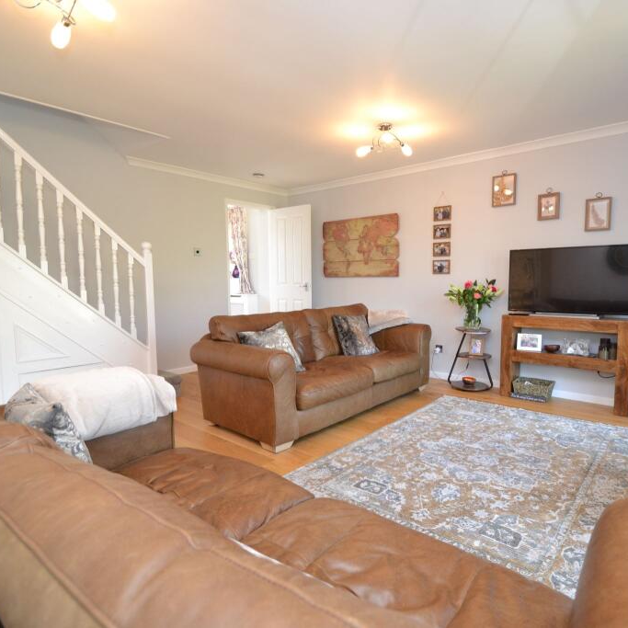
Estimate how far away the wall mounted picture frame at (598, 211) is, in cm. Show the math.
Edge pixels: (598, 196), (598, 231)
Physical size ≈ 29.4 cm
Size in pixels = 231 − 196 = 35 px
Focal length ≈ 390 px
Depth = focal length × physical size ÷ size in pixels = 390 × 29.4 ÷ 35 = 327.6 cm
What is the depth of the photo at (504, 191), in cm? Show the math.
Edge pixels: (504, 172), (504, 206)
Physical size ≈ 32.5 cm
Size in pixels = 206 − 172 = 34 px
Depth = focal length × physical size ÷ size in pixels = 390 × 32.5 ÷ 34 = 372.8 cm
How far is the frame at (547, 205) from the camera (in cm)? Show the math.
Edge pixels: (548, 190), (548, 220)
Physical size ≈ 26.3 cm
Size in pixels = 220 − 190 = 30 px
Depth = focal length × physical size ÷ size in pixels = 390 × 26.3 ÷ 30 = 341.9 cm
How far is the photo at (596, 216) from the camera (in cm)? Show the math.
Edge pixels: (598, 196), (598, 231)
Physical size ≈ 29.4 cm
Size in pixels = 231 − 196 = 35 px
Depth = focal length × physical size ÷ size in pixels = 390 × 29.4 ÷ 35 = 327.6 cm
